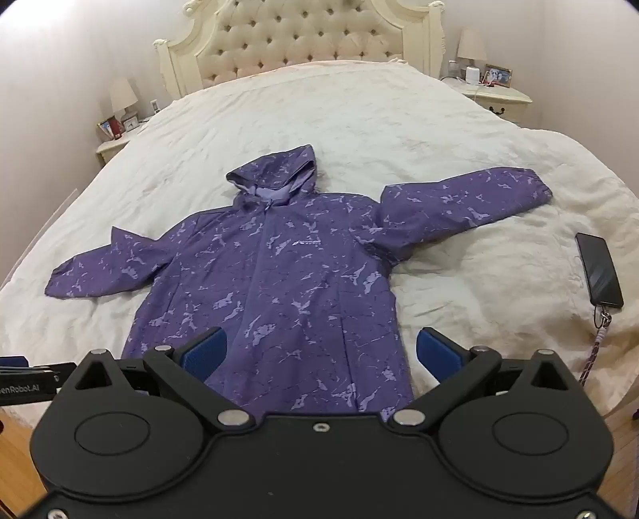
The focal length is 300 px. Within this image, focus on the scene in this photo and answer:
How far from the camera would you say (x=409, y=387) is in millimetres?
340

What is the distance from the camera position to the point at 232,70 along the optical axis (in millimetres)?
1478

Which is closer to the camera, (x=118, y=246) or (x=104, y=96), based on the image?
(x=118, y=246)

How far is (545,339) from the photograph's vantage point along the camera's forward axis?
1.004 ft

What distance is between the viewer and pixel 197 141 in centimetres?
95.7

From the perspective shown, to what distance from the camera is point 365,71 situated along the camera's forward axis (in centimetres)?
133.5

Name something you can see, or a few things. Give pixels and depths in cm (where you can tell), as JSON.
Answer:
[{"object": "bedspread", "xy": [459, 132], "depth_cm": 77.1}, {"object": "black phone", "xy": [599, 270]}, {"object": "tufted headboard", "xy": [295, 44], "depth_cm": 139.4}]

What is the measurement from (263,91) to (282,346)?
4.444ft

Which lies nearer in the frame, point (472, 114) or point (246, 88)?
point (472, 114)

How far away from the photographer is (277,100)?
3.857 feet

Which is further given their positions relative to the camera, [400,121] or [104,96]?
[104,96]

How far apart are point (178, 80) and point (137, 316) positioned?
1.78 metres

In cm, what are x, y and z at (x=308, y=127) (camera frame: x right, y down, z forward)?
(-5.3, -47.2, 93.8)

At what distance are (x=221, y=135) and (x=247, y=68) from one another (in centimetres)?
89.9

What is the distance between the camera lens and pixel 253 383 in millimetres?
350

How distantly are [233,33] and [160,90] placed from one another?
67.1 cm

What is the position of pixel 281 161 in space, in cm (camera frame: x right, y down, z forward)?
(-11.1, -27.4, 73.6)

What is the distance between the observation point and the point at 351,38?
1.37 metres
